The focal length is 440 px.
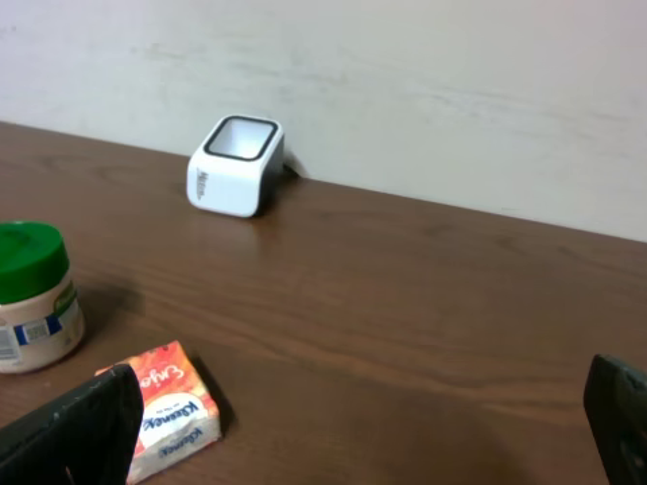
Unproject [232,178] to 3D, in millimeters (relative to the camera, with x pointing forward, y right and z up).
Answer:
(496, -100, 71)

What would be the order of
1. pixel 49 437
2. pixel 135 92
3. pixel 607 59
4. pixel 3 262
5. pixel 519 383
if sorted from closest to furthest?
pixel 49 437
pixel 3 262
pixel 519 383
pixel 607 59
pixel 135 92

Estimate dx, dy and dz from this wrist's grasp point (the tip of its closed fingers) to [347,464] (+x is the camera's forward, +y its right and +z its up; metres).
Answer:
(0.164, 0.007, -0.097)

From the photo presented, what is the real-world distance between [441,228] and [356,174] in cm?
15.2

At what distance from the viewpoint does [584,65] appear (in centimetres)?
47.9

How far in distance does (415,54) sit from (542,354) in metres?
0.374

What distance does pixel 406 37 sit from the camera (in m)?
0.519

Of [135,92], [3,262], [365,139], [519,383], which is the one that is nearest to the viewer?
[3,262]

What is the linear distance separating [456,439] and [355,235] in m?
0.269

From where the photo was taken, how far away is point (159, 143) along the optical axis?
0.679 m

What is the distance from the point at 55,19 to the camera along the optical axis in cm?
63.3

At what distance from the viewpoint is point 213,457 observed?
0.848ft

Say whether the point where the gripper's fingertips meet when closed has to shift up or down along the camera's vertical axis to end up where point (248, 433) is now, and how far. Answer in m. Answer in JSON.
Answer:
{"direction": "down", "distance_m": 0.083}

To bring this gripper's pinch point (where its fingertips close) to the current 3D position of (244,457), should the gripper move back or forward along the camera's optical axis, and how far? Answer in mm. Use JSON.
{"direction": "forward", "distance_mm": 165}

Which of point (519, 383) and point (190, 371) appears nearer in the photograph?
point (190, 371)

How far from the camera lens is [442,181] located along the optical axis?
587mm

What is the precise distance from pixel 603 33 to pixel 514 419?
43.4 centimetres

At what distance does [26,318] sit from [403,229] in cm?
37.7

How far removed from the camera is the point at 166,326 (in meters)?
0.351

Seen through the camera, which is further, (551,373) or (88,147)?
(88,147)

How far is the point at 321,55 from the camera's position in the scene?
556 millimetres

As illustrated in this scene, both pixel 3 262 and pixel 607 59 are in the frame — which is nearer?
pixel 3 262

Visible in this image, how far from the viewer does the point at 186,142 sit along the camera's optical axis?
0.666 m

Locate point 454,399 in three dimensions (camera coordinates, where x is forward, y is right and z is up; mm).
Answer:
(305, 94, -112)

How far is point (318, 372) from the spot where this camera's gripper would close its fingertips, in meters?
0.233

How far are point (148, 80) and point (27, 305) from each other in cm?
45.4

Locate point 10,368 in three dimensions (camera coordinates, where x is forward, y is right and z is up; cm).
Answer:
(29.3, -19.9, -8.0)
